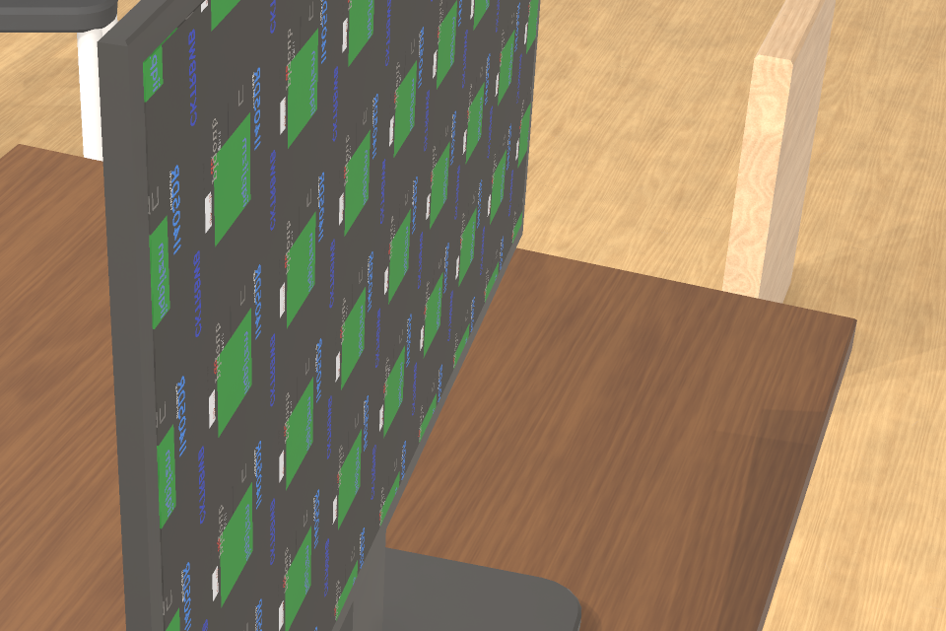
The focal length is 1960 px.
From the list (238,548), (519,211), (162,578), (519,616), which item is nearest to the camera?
(162,578)

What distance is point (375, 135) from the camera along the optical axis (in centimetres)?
73.9

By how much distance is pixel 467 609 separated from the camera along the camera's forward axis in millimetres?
1003

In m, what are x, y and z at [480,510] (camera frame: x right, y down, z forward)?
(0.004, 0.109, 1.093)

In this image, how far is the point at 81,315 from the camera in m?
1.245

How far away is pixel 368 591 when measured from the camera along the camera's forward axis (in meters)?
0.916

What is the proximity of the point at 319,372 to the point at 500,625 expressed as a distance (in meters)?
0.318

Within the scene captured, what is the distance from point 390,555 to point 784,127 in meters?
1.263

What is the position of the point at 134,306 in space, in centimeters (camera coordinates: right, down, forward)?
(-8.9, -0.2, 51.6)

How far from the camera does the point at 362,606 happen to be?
2.981 feet

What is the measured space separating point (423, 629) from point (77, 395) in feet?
0.979

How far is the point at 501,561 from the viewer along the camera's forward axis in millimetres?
1055

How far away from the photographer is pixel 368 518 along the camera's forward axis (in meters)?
0.841

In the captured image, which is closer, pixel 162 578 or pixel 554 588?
pixel 162 578

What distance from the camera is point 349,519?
0.805m

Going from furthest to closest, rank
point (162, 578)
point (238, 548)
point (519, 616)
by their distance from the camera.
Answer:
point (519, 616) > point (238, 548) > point (162, 578)

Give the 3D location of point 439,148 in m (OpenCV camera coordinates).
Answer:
(-0.014, -0.073, 0.859)

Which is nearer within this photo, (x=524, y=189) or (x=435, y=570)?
(x=435, y=570)

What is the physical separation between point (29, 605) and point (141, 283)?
53.1 centimetres

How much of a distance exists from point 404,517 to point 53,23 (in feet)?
4.036

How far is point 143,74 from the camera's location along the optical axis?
49.1cm

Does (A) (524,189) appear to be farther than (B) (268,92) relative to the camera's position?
Yes

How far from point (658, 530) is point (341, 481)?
34.7 cm
